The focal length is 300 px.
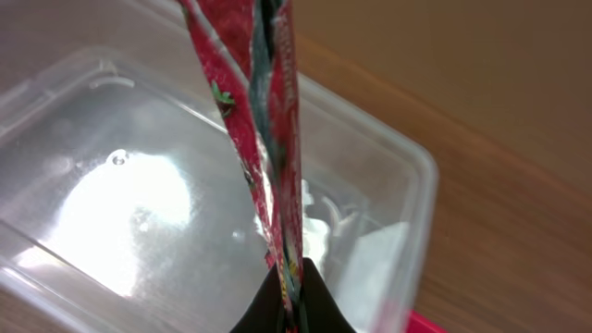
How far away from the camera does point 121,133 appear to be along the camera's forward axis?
0.271 metres

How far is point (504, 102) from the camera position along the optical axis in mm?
353

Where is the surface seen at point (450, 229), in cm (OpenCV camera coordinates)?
(16.1, 6.6, 31.2)

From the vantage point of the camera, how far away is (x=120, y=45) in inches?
11.67

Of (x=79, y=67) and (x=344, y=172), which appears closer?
(x=344, y=172)

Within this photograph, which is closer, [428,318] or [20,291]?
[20,291]

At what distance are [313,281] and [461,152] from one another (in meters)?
0.361

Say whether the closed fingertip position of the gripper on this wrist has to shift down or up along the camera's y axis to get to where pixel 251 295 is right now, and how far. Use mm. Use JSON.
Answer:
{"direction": "down", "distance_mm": 66}

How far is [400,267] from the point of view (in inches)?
7.16

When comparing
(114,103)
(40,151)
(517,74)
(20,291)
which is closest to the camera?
(20,291)

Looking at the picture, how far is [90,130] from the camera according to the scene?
10.41 inches

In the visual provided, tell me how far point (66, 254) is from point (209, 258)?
3.99 inches

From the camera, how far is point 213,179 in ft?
0.890

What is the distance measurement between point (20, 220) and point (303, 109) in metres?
0.225

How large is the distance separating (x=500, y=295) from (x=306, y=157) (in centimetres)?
23.3

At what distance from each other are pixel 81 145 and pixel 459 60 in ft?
1.290

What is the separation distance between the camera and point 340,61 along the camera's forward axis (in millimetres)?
394

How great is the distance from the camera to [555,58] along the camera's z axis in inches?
11.75

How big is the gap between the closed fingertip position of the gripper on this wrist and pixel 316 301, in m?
0.031

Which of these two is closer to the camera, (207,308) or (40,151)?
(207,308)

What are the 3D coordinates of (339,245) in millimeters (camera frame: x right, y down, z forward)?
(38, 70, 269)

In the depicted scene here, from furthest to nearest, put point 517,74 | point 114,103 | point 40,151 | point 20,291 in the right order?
point 517,74 → point 114,103 → point 40,151 → point 20,291

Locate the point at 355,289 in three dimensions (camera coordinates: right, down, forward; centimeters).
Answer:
(4.9, 10.3, 25.1)

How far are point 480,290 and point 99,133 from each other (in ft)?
1.262

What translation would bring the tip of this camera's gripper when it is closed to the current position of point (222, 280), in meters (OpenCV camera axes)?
(-0.057, 0.054, 0.136)

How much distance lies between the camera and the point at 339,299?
24.3 cm

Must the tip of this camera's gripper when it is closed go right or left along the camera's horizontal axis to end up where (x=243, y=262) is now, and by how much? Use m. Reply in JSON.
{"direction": "left", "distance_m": 0.042}
